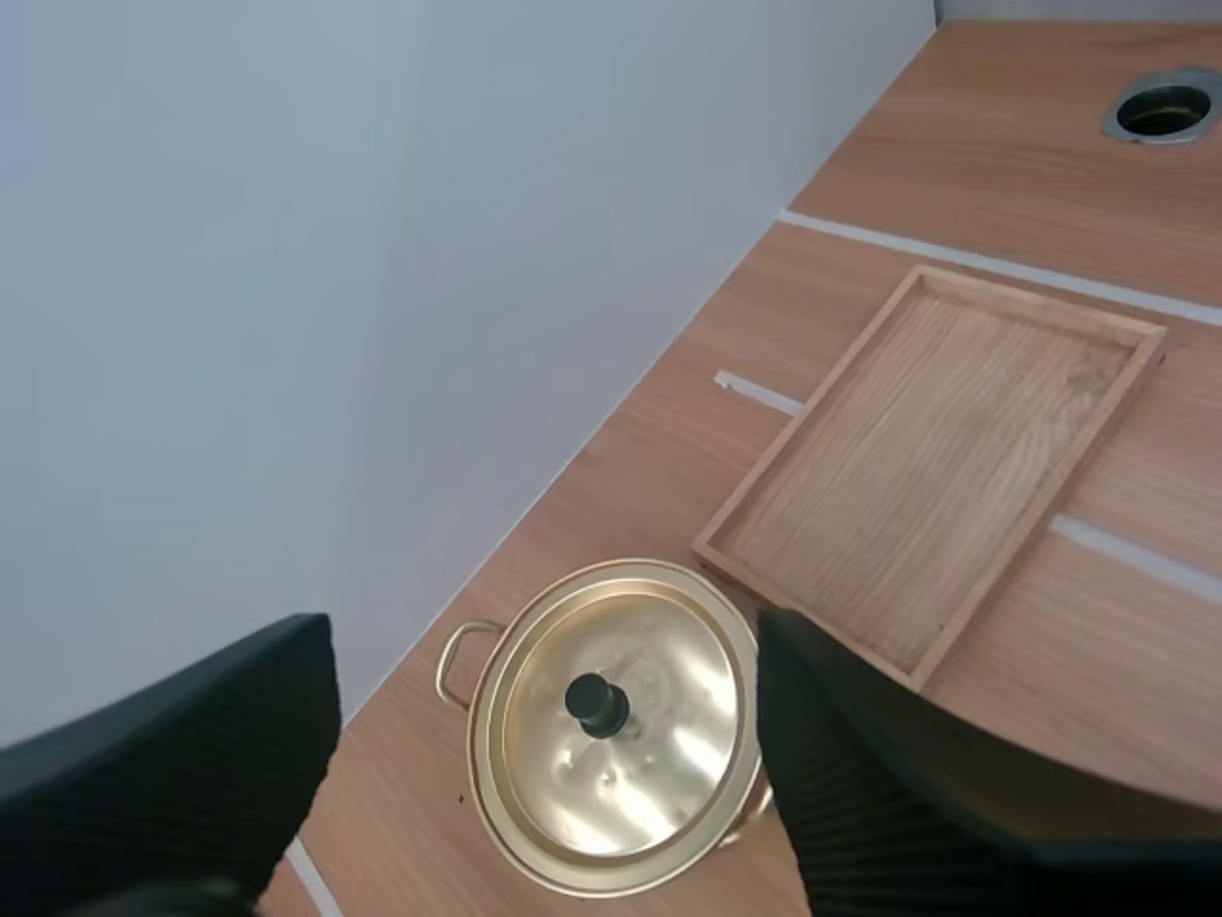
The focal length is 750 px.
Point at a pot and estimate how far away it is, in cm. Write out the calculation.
Location: (615, 734)
Edge pixels: (552, 585), (683, 870)
Span in pixels = √((683 − 552)² + (870 − 585)²) = 314 px
Real span ≈ 14.7 cm
Distance = focal length × real span ÷ span in pixels = 750 × 14.7 ÷ 314 = 35.1 cm
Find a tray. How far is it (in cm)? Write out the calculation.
Location: (936, 461)
Edge pixels: (832, 369), (1041, 523)
Span in pixels = √((1041 − 832)² + (523 − 369)²) = 260 px
Real span ≈ 14.6 cm
Distance = focal length × real span ÷ span in pixels = 750 × 14.6 ÷ 260 = 42.1 cm
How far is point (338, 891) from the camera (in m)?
0.43
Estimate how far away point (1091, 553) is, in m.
0.38
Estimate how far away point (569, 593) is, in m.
0.39
